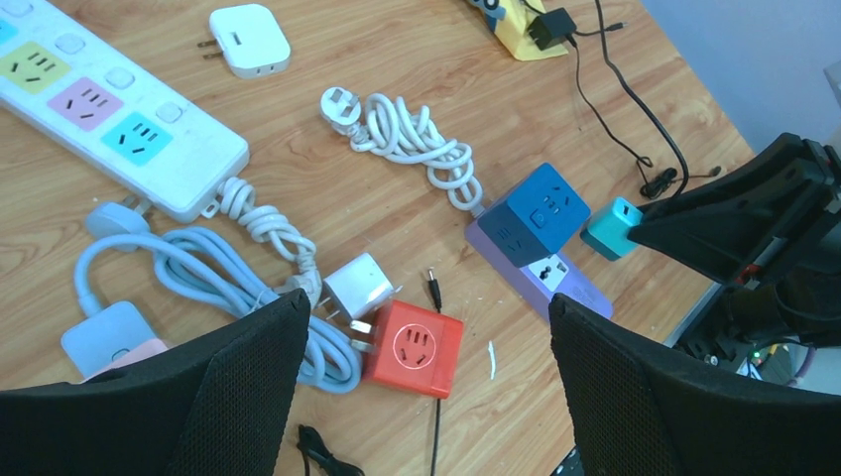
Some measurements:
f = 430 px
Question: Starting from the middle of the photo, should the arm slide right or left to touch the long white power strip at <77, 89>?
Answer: left

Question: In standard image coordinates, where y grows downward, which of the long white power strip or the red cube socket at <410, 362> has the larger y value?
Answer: the red cube socket

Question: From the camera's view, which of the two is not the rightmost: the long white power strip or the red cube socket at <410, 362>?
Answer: the long white power strip

